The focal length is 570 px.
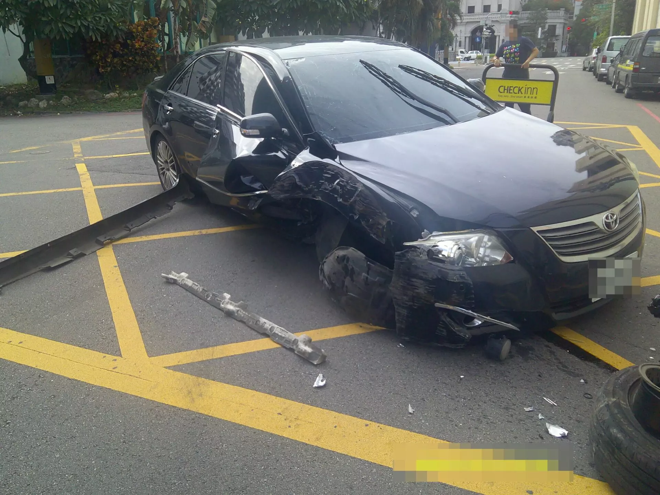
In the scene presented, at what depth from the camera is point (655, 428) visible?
2.13 m

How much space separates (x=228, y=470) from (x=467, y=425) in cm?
113

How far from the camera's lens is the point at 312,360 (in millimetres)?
3281

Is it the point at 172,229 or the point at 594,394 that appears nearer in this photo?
the point at 594,394

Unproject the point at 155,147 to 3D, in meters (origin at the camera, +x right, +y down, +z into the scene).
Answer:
(-1.95, -1.12, 6.38)

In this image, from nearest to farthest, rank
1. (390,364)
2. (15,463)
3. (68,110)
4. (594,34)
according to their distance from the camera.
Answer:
(15,463), (390,364), (68,110), (594,34)

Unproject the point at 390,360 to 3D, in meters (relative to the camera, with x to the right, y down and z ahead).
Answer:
(0.35, 0.65, 3.27)

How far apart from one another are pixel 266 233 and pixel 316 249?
3.35 feet

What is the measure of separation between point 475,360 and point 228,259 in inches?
93.3

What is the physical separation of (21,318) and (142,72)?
48.4 feet

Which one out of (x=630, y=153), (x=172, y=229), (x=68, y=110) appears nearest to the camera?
(x=172, y=229)

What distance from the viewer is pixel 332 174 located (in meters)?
3.42

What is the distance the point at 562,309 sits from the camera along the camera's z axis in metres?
3.03

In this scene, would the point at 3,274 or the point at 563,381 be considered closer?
the point at 563,381

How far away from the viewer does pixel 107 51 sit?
16188mm

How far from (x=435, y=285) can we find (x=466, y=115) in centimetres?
187

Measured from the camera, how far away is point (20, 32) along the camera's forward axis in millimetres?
17812

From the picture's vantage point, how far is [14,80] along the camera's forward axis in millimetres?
18797

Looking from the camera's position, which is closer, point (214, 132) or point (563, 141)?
point (563, 141)

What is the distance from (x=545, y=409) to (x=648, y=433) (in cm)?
68

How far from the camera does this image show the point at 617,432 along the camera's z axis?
2.21 m

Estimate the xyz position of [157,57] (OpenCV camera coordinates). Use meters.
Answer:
(-5.10, -5.63, 16.91)

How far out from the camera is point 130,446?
2688 millimetres
